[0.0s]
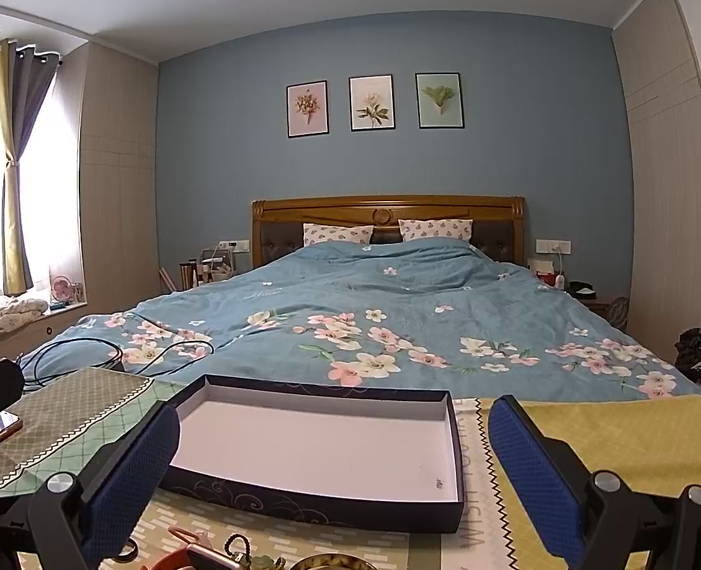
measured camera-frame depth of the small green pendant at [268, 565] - 0.19 m
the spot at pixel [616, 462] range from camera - 0.27 m
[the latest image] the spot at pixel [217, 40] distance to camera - 2.43 m
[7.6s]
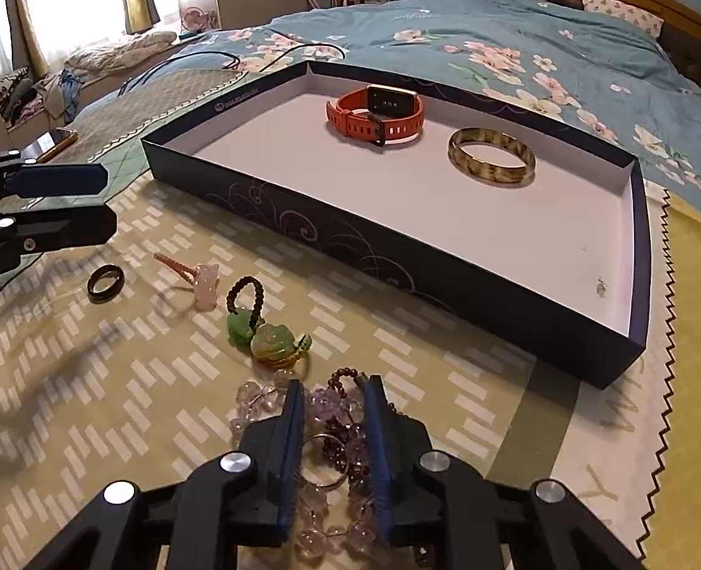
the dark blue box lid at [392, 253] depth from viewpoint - 0.15 m
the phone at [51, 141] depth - 0.30 m
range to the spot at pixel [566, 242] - 0.19 m
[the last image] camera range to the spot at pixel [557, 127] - 0.23 m
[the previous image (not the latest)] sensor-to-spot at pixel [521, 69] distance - 2.09 m
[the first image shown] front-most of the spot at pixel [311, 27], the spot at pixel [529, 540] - The spot at pixel [529, 540]
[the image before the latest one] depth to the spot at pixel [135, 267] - 2.61 m
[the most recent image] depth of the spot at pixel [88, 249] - 0.19 m
